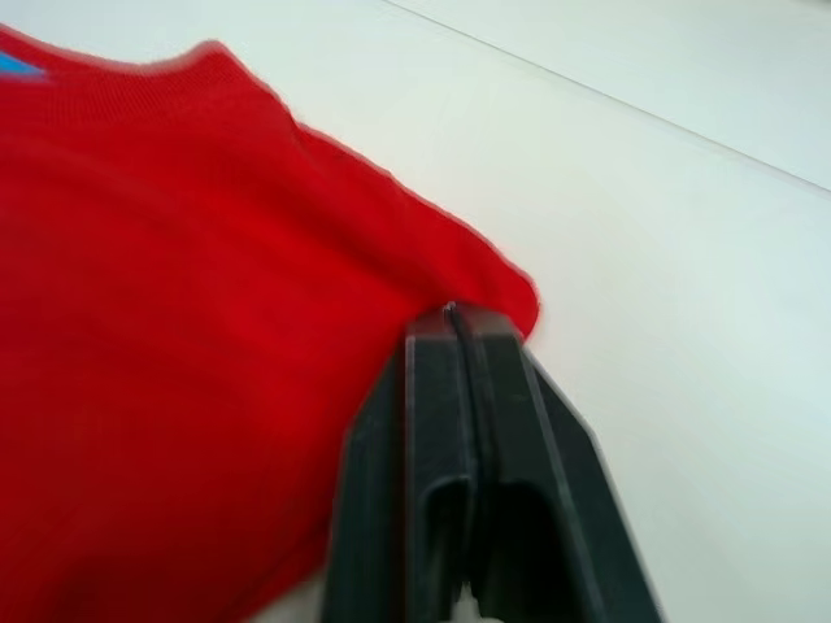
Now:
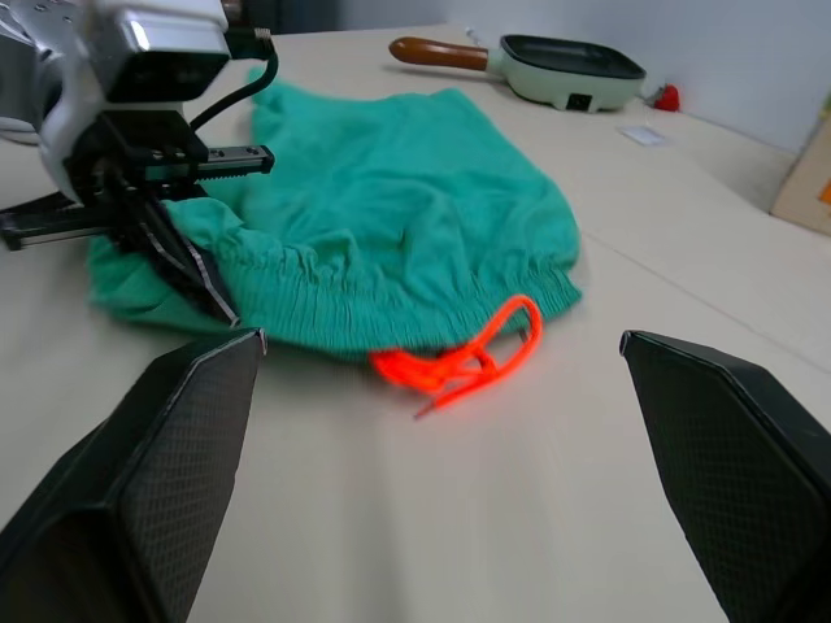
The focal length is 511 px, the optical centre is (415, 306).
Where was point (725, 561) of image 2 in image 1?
on the gripper
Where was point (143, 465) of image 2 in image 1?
on the gripper
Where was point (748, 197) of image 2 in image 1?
out of view
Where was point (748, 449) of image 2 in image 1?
on the gripper
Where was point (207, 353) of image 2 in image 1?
on the gripper
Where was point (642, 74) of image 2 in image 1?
out of view
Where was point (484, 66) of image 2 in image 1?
out of view
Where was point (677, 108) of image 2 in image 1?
out of view
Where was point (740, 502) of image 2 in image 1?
on the gripper
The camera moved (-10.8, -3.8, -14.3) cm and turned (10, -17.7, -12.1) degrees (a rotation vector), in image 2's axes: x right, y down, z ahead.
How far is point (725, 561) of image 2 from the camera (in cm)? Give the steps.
Match in image 1: it moves with the camera, so can't triangulate
Estimated depth ≈ 6.9 cm
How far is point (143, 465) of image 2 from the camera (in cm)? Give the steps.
Match in image 1: it moves with the camera, so can't triangulate
Estimated depth ≈ 5.8 cm
